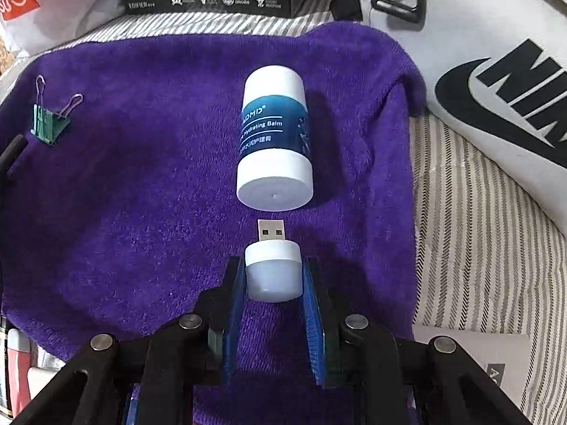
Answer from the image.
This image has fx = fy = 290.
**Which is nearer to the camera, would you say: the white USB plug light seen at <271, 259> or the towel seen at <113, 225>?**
white USB plug light

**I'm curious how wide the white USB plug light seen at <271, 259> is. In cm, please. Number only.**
2.2

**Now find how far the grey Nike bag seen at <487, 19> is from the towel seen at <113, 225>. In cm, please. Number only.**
23.9

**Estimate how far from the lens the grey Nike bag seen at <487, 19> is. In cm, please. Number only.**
10.4

